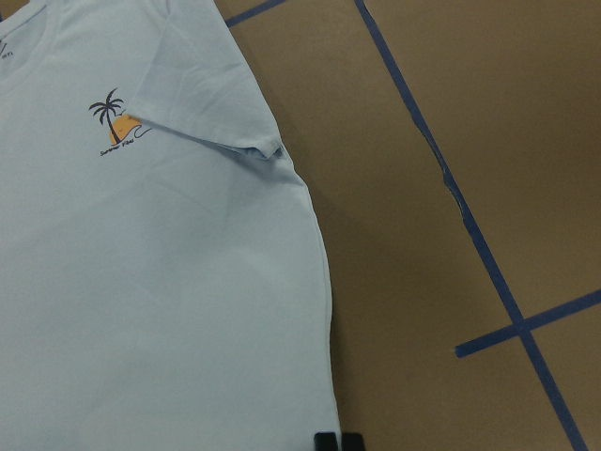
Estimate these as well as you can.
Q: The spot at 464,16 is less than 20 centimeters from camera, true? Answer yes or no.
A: No.
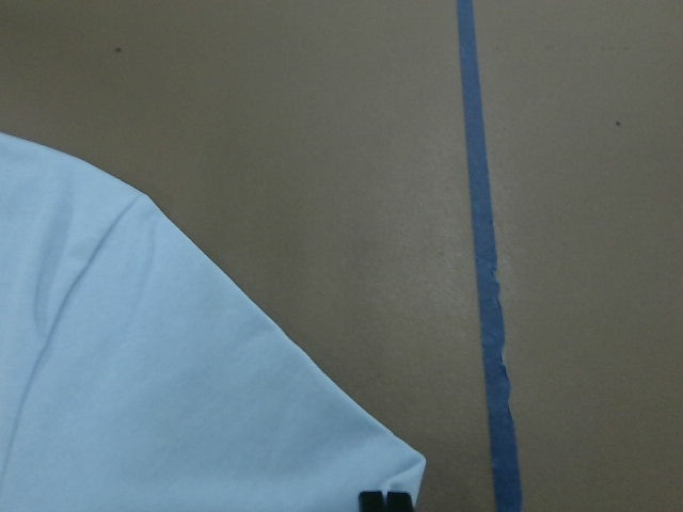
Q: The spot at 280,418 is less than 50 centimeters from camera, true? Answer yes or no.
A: Yes.
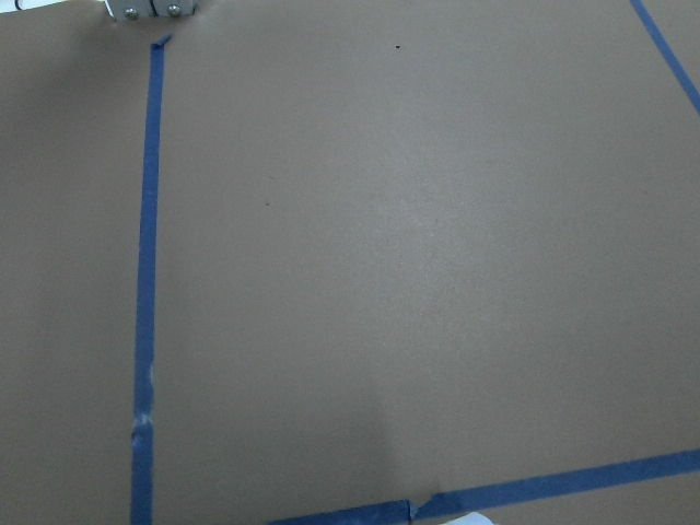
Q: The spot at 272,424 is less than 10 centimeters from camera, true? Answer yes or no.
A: No.
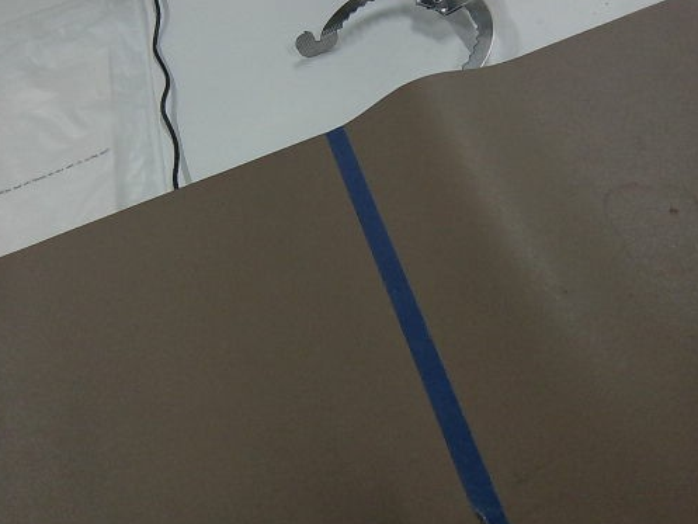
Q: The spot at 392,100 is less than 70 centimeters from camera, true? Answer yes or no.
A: Yes.
